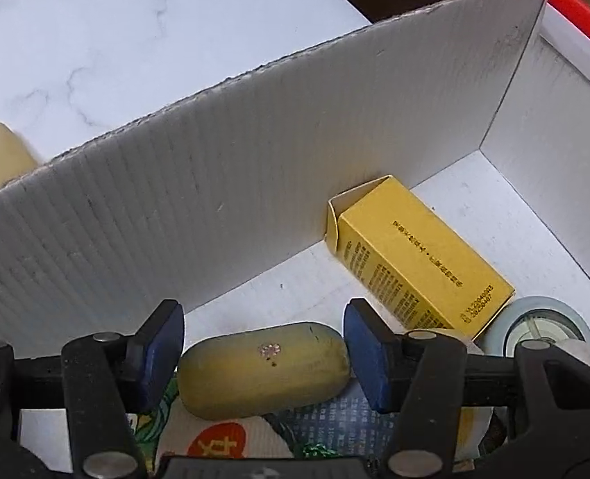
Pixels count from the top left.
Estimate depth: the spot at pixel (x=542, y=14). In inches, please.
about 7.0 inches
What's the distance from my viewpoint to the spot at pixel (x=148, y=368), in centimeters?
about 10.7 centimeters
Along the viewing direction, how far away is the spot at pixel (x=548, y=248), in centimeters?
about 23.4 centimeters
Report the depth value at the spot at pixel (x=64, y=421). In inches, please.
about 7.2 inches
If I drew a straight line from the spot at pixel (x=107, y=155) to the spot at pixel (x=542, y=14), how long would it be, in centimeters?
about 17.3 centimeters
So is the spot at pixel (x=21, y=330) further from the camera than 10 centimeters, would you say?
yep
